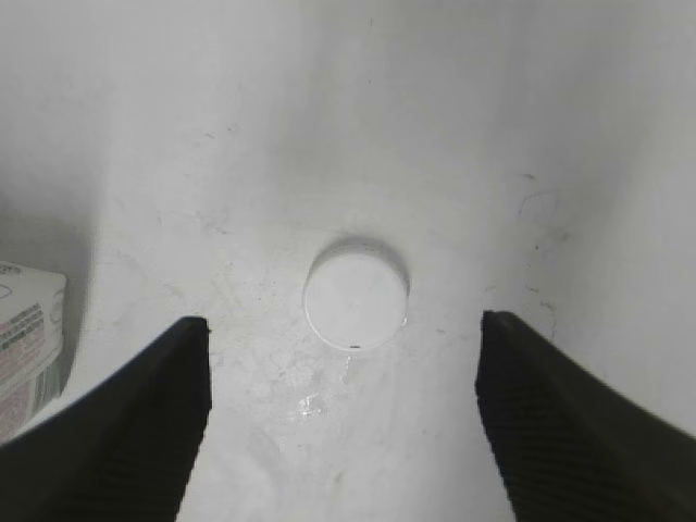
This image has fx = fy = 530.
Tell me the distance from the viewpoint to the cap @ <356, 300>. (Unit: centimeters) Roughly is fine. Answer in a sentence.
The cap @ <356, 300> is at a depth of 20 centimeters.
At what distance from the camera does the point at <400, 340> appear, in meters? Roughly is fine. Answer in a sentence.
Seen from the camera, the point at <400, 340> lies at a depth of 0.21 meters.
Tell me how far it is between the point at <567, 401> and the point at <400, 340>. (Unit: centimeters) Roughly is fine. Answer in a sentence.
Taking depth into account, the point at <567, 401> and the point at <400, 340> are 13 centimeters apart.
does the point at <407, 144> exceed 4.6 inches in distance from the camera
yes
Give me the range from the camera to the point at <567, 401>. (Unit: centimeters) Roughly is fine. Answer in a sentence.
In camera coordinates, the point at <567, 401> has a depth of 8 centimeters.
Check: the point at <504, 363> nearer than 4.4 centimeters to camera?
no
